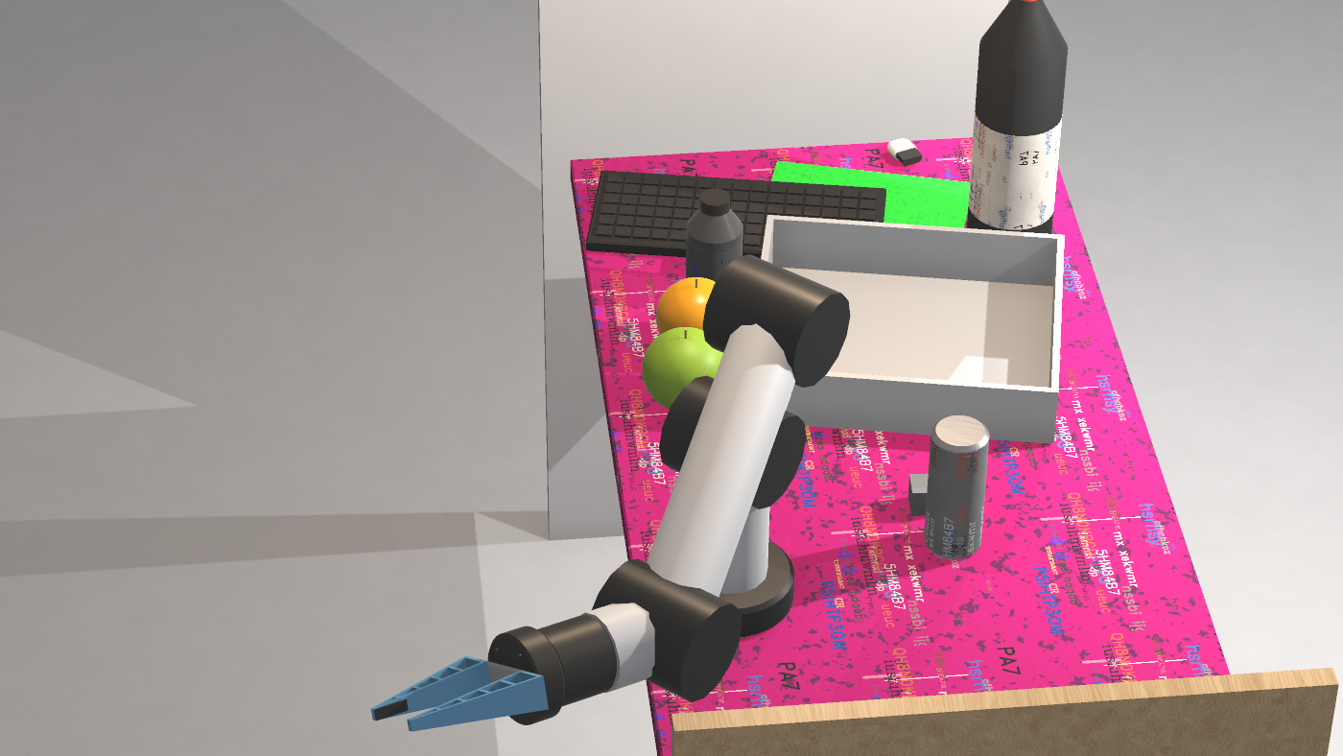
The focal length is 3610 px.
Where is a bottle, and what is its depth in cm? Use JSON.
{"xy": [713, 236], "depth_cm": 358.2}
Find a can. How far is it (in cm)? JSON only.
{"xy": [956, 486], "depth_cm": 328.1}
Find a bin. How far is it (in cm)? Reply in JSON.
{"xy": [932, 324], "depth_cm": 361.2}
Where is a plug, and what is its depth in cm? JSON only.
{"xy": [904, 152], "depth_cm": 384.2}
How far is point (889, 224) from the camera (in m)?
3.64
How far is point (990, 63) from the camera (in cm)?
357.8
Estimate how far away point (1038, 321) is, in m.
3.62
